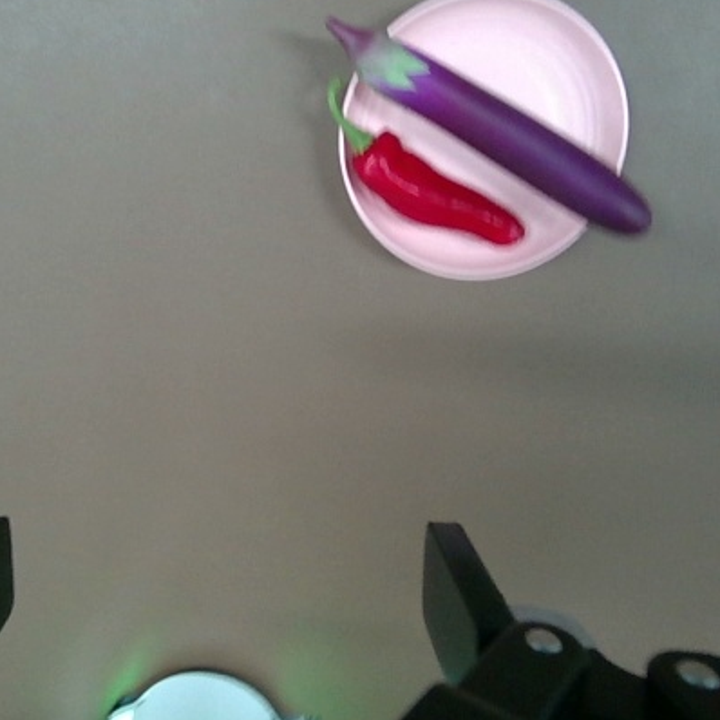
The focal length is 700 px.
Q1. Report the depth value at the red chili pepper.
A1. About 48.3 centimetres.

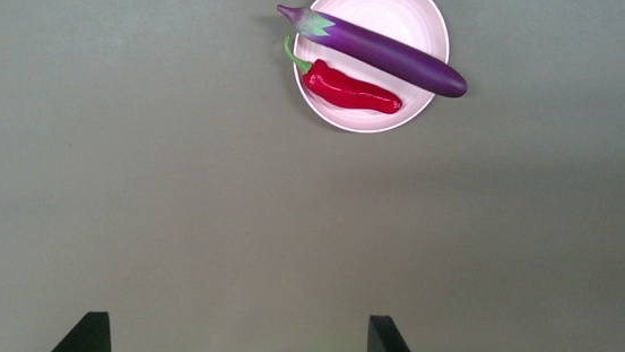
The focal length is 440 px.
Q2. Report the depth value at the red chili pepper.
A2. About 56.1 centimetres.

